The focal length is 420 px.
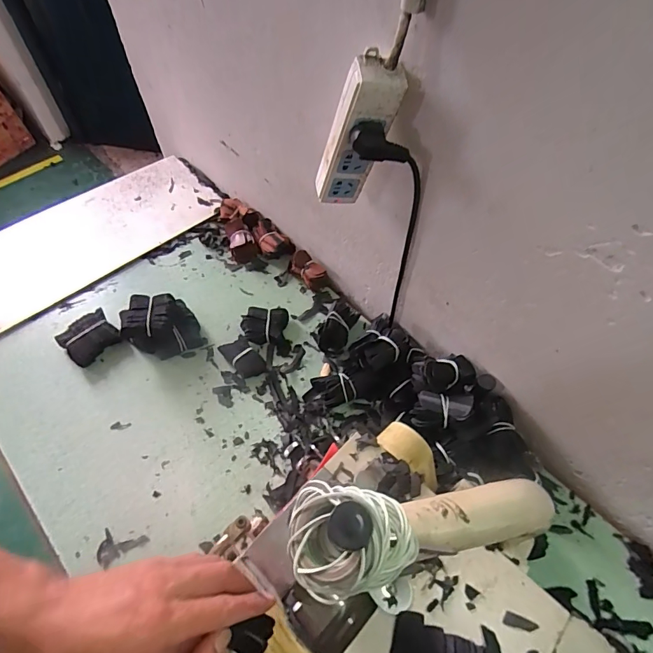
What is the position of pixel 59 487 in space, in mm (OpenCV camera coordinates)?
(-349, 211, 549)

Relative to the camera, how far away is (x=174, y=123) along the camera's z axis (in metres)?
0.916

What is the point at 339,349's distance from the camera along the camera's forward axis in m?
0.672

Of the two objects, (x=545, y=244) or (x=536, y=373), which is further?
(x=536, y=373)

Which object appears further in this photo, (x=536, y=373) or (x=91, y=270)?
(x=91, y=270)

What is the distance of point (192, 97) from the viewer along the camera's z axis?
32.53 inches

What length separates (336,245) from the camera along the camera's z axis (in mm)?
682

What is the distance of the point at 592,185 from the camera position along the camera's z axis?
34.6 cm

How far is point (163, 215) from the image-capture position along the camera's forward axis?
832mm

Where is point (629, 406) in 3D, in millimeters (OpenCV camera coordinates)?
(321, 85, 446)

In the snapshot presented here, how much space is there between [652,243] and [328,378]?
1.352ft

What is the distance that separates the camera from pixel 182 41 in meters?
0.699

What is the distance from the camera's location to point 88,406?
0.611 meters

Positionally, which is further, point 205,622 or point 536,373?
point 536,373

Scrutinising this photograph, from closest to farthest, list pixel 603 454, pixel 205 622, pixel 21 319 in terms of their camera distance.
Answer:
pixel 205 622 < pixel 603 454 < pixel 21 319

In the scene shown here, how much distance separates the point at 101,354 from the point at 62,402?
0.087 m

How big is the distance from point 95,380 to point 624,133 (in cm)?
69.3

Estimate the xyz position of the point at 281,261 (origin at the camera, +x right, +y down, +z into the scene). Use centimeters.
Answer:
(-8.6, -12.5, 80.1)

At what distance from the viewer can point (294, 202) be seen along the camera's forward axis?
0.698m

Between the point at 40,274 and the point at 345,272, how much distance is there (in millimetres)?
544

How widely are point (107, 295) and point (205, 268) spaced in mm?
171

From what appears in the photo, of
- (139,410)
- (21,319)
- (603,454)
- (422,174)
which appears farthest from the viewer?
(21,319)

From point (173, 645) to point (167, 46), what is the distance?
2.833 ft
